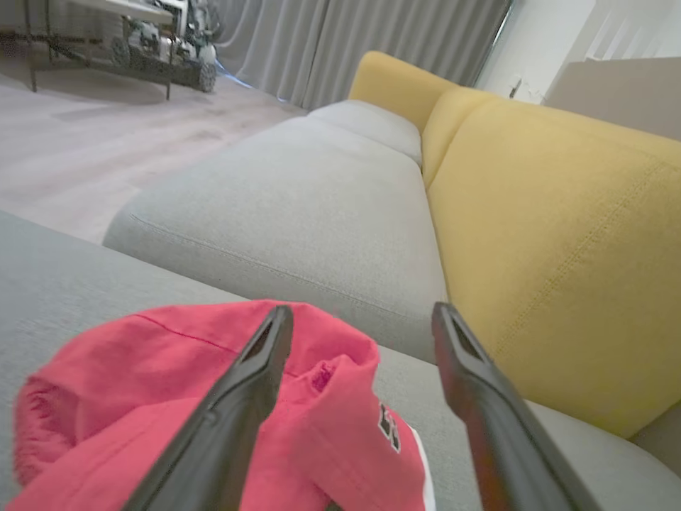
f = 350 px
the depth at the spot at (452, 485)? From the viewpoint of this photo, the spot at (452, 485) is 0.9 ft away.
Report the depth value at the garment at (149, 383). Relative to the camera, the garment at (149, 383) sits at a depth of 0.7 ft.
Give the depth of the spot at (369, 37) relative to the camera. The distance from the camera to the spot at (369, 37) comes out to 9.9 ft.
